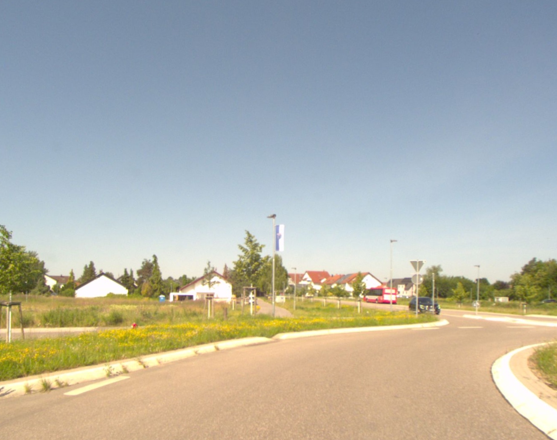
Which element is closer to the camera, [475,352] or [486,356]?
[486,356]

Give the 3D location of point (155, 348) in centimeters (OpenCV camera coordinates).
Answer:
(-315, 324, 923)

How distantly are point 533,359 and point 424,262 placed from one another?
538 inches

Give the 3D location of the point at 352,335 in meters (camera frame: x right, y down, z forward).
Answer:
(3.05, 4.80, 15.89)

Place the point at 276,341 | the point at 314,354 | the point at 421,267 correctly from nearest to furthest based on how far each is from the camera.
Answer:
the point at 314,354 < the point at 276,341 < the point at 421,267

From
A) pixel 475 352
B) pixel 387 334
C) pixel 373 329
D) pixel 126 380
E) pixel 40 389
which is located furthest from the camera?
pixel 373 329

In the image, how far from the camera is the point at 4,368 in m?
5.90

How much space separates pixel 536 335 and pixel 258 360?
532 inches

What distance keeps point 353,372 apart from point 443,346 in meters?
5.81

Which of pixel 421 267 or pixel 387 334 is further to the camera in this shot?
pixel 421 267

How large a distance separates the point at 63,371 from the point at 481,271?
156 feet

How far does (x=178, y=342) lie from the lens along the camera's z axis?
405 inches

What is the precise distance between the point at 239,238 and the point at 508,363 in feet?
40.9

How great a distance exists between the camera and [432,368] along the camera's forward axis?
853cm

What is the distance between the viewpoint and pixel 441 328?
19950mm

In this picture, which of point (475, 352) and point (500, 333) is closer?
point (475, 352)

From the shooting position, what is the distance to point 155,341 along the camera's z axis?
10.1m

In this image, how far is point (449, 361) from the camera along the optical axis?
947 cm

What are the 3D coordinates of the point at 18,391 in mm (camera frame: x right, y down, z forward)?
(-4221, 2721, 5490)

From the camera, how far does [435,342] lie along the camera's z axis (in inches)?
535

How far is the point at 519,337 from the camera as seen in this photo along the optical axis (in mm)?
15487

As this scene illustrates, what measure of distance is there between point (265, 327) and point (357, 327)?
5.39 meters

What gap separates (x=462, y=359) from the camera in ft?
32.5
